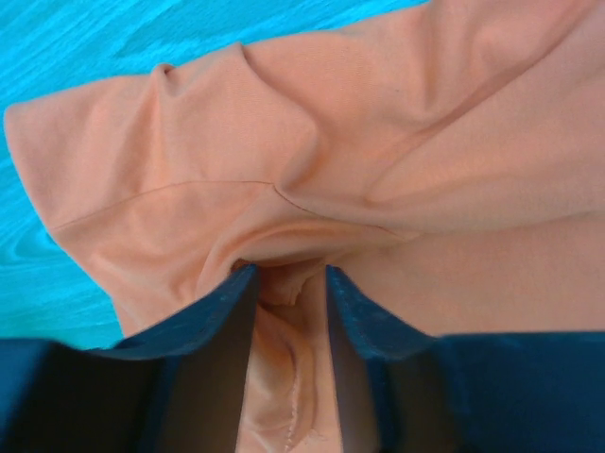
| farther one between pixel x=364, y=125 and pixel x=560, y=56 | pixel x=364, y=125 |
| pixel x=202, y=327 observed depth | 8.5 centimeters |
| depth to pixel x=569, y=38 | 11.6 centimeters |
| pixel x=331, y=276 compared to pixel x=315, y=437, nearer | pixel x=331, y=276 |
